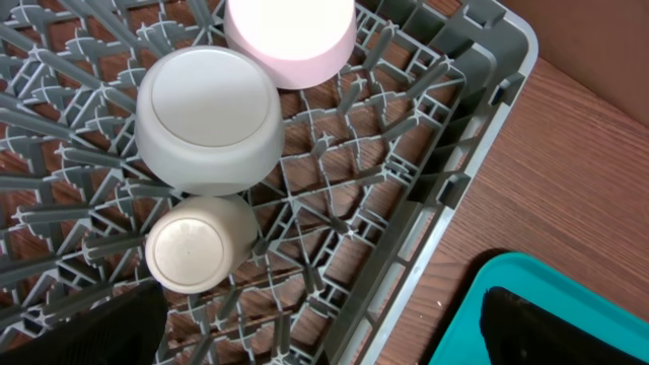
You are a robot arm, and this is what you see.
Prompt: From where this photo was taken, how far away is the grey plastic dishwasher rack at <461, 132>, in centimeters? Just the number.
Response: 30.6

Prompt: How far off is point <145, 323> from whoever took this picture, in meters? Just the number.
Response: 0.085

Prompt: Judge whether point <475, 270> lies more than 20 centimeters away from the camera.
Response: yes

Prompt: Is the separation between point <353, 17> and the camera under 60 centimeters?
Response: yes

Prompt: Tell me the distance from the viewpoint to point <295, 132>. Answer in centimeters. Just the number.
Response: 33.3

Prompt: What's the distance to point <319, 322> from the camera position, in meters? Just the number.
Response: 0.333

